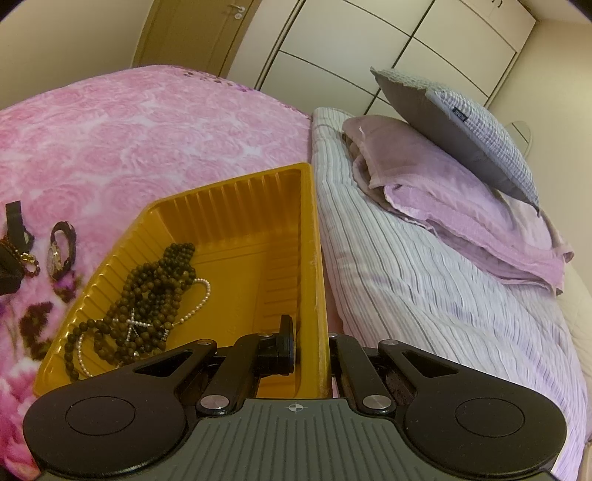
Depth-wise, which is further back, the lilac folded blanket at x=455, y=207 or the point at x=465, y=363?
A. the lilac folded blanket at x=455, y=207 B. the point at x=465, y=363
A
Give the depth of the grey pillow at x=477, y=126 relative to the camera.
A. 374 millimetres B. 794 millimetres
A
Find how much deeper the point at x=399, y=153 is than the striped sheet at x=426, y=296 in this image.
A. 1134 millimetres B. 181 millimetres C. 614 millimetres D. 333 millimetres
B
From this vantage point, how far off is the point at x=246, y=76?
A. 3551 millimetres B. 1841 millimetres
B
